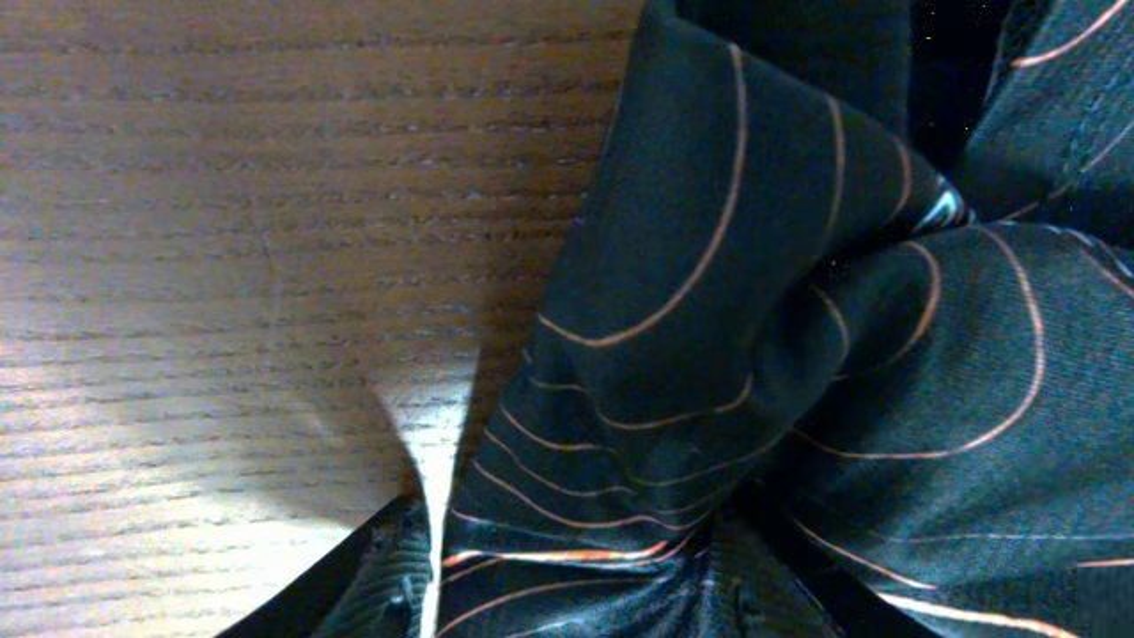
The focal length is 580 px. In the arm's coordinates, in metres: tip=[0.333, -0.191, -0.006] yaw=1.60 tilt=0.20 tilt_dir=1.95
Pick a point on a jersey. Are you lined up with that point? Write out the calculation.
Jersey: pixel (800, 355)
Spot straight below the gripper: (564, 523)
Error right in the image ≈ 0.028 m
Error up in the image ≈ 0.036 m
Image right, in the arm's axes = (cos(yaw), sin(yaw)) = (cos(1.60), sin(1.60)) = (-0.029, 1.000)
Image up, in the arm's axes = (-sin(yaw), cos(yaw)) = (-1.000, -0.029)
Move = error right × image right + error up × image up = 0.028 × (-0.029, 1.000) + 0.036 × (-1.000, -0.029) = (-0.037, 0.027) m
Goal = tip + move = (0.333, -0.191) + (-0.037, 0.027) = (0.296, -0.164) m
Length of the move = √((-0.037)² + 0.027²) = 0.046 m
Lined up (within 0.02 m)? 0.046 ≥ 0.02, so no
